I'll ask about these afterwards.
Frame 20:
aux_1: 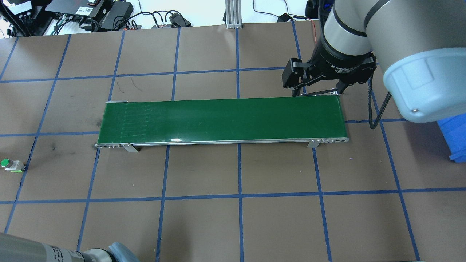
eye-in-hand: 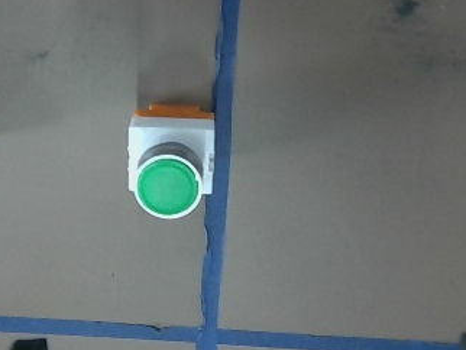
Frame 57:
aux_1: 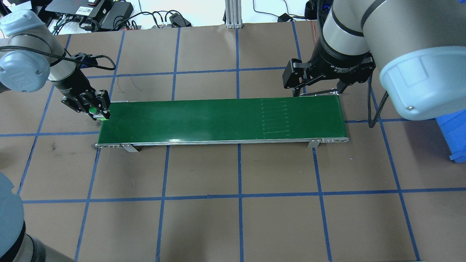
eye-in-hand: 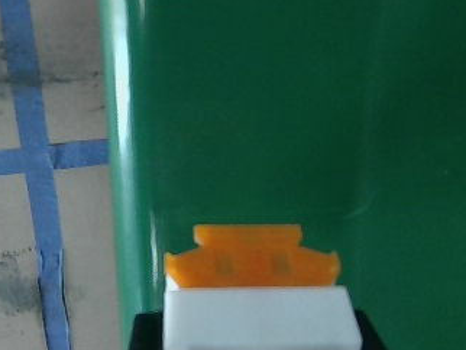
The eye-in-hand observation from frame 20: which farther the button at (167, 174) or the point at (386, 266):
the point at (386, 266)
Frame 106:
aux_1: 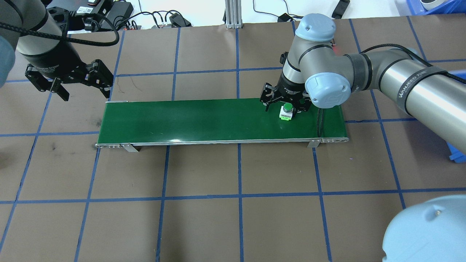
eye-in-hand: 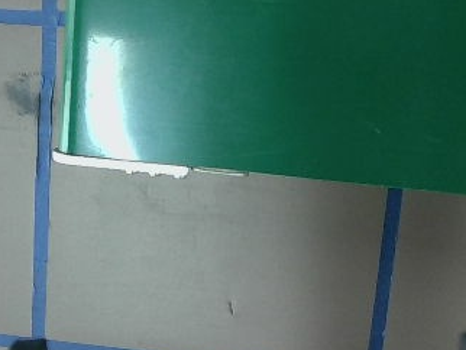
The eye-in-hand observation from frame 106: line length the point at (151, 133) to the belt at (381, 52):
136 mm
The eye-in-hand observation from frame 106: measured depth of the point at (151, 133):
380 mm
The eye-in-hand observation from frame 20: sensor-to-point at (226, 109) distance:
314 mm
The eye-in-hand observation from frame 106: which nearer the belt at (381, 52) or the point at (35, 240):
the belt at (381, 52)
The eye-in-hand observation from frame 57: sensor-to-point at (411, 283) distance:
205 mm
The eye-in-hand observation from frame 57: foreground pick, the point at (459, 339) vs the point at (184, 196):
the point at (184, 196)
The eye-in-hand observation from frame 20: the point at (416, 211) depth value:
339 mm
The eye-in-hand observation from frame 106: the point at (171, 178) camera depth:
462 mm
